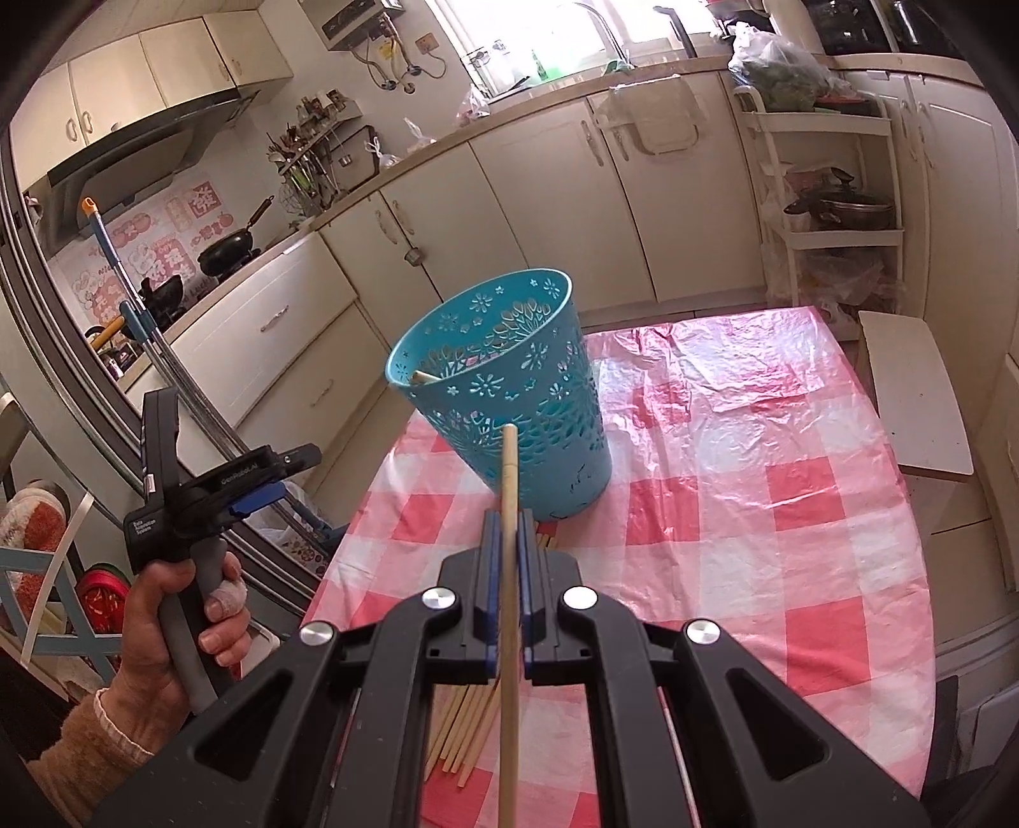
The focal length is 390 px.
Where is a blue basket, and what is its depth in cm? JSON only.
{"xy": [486, 332], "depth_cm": 30.9}
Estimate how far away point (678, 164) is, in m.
0.786
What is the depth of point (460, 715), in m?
0.202
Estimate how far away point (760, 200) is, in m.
0.754
